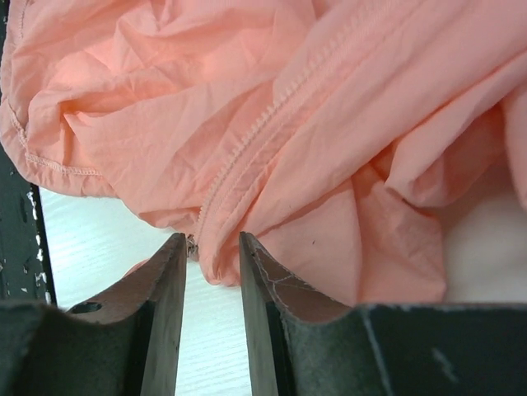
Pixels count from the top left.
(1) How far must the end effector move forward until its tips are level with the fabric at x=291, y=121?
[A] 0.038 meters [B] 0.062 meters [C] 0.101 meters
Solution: A
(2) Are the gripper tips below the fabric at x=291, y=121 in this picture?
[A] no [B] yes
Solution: B
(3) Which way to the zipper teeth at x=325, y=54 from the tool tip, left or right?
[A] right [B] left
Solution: A
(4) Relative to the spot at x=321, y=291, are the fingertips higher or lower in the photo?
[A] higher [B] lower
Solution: A
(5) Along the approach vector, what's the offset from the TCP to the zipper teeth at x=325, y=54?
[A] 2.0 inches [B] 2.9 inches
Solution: A
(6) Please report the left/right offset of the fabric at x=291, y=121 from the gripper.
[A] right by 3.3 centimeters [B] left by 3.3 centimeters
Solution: A
